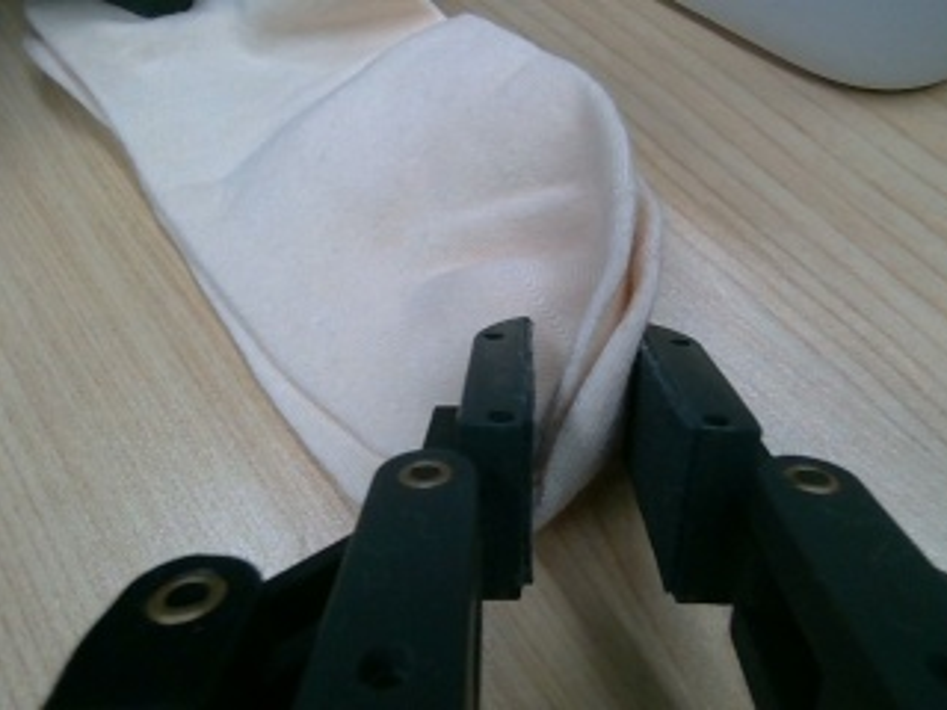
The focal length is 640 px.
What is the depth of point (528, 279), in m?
0.11
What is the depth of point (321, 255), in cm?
11.5
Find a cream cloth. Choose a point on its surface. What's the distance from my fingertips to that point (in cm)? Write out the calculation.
Where the fingertips would meet: at (579, 404), depth ≈ 11.2 cm
Cream cloth: at (400, 199), depth ≈ 11.5 cm
Ahead = object depth − fingertip depth = 11.5 − 11.2 = 0.3 cm
Right of the fingertips ≈ -3.2 cm
Down from the fingertips ≈ -3.6 cm
Straight-line distance = √(ahead² + right² + down²) = √(0.3² + (-3.2)² + (-3.6)²) = 4.8 cm
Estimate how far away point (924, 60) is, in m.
0.13
